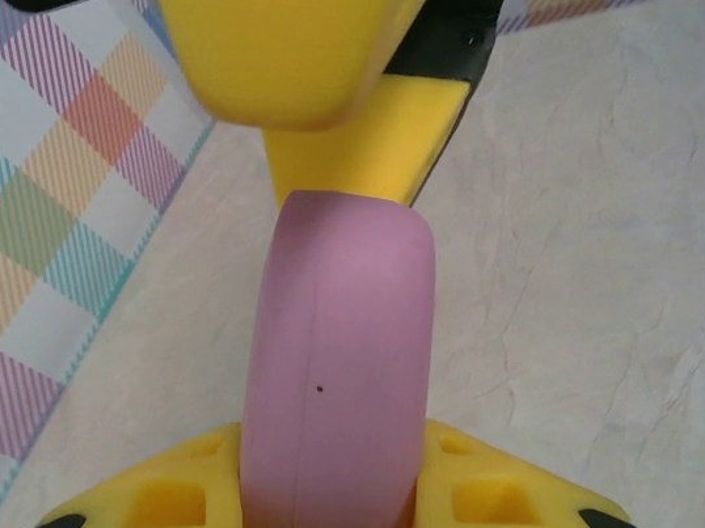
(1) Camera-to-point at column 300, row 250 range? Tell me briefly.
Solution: Its depth is about 2.8 inches.
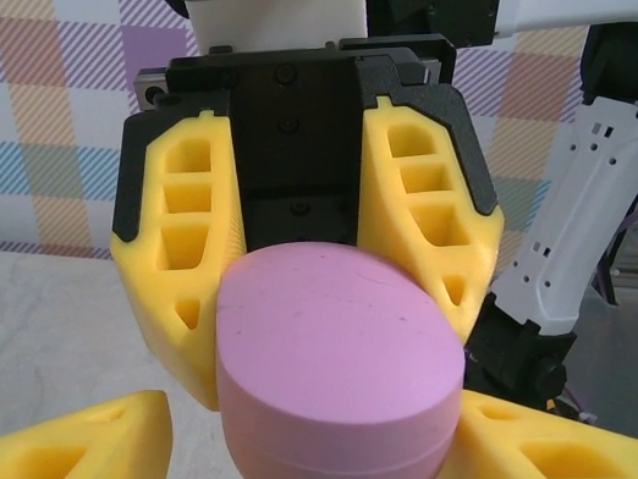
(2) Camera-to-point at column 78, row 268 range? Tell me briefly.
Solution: Its depth is about 27.9 inches.
